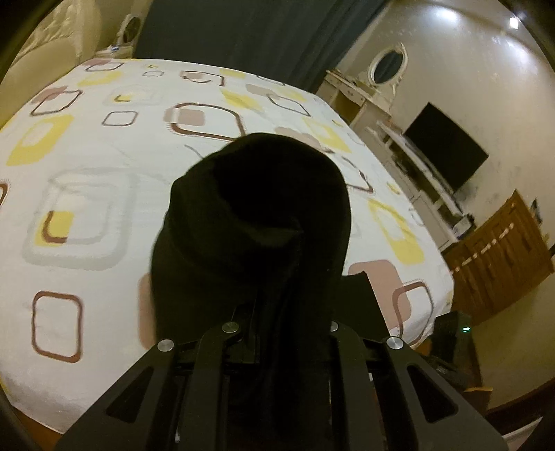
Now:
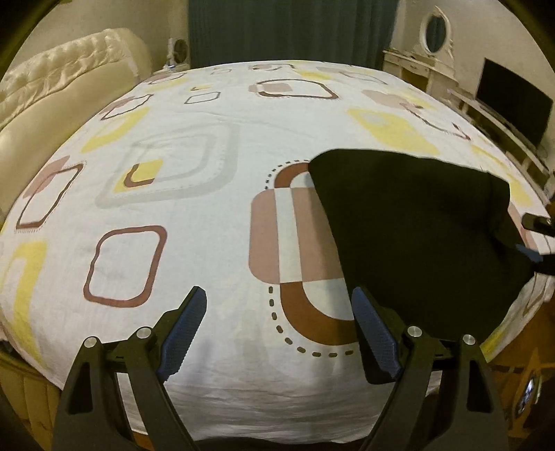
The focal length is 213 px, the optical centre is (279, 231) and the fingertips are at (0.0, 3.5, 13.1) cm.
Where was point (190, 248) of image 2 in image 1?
[101, 320]
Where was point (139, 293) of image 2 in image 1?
[75, 353]
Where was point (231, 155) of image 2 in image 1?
[126, 224]
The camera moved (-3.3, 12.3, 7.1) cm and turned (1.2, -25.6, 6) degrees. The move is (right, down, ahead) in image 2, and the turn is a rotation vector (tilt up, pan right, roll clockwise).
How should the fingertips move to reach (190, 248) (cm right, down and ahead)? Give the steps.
In image 1: (101, 320)
Lens distortion: too large to triangulate
Depth by eye ≈ 19.0 cm
Right of the camera ≈ -8.4 cm
Down from the camera ≈ 1.6 cm
Offset = (right, down, depth) − fingertips = (-8.4, 1.6, 19.0) − (0.0, 3.5, 13.1) = (-8.4, -1.9, 5.9) cm
Between the fingers? no
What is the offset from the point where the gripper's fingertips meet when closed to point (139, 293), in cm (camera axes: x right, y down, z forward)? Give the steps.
In image 1: (75, 353)
Lens distortion: too large to triangulate
Depth by eye ≈ 15.7 cm
Right of the camera ≈ -12.6 cm
Down from the camera ≈ 5.6 cm
Offset = (right, down, depth) − fingertips = (-12.6, 5.6, 15.7) − (0.0, 3.5, 13.1) = (-12.6, 2.1, 2.6) cm
Between the fingers? no
